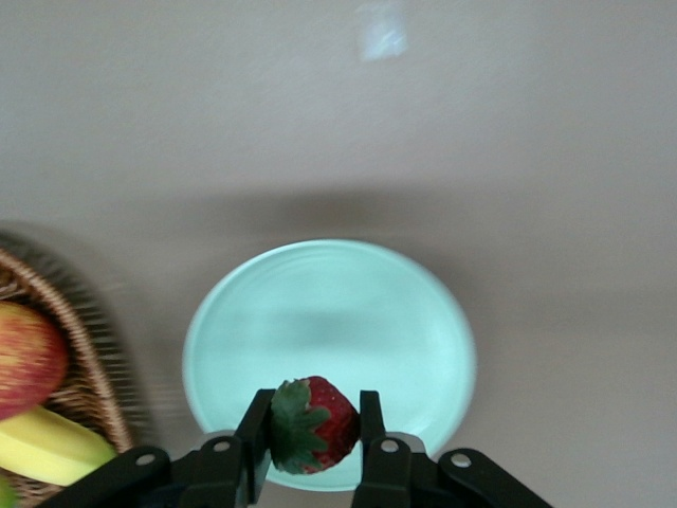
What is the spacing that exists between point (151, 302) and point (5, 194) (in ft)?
0.385

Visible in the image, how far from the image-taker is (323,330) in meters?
0.297

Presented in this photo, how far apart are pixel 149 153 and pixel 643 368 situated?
0.392 meters

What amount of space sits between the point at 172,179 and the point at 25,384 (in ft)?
0.503

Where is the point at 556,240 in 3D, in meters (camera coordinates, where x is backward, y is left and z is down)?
(-0.284, -0.150, -0.012)

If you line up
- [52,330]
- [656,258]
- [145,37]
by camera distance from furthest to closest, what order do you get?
[656,258], [52,330], [145,37]

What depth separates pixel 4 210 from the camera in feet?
0.902

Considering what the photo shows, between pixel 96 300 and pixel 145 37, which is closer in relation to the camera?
pixel 145 37

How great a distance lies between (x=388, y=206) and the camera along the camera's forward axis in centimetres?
27.7

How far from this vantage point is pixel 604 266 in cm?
28.9

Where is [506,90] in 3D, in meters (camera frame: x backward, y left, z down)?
(-0.257, -0.104, -0.106)

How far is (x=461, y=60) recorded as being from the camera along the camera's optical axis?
0.252 meters

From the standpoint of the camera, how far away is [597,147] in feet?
0.874

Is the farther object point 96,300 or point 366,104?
point 96,300

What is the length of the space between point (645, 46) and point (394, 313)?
23.0 cm

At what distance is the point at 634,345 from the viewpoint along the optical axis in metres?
0.307

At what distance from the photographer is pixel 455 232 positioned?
11.10 inches

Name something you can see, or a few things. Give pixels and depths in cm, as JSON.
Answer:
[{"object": "red strawberry", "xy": [314, 424], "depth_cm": 13.0}, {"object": "pale green plate", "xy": [339, 307], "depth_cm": 29.2}, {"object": "red-yellow apple", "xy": [26, 361], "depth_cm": 24.5}]
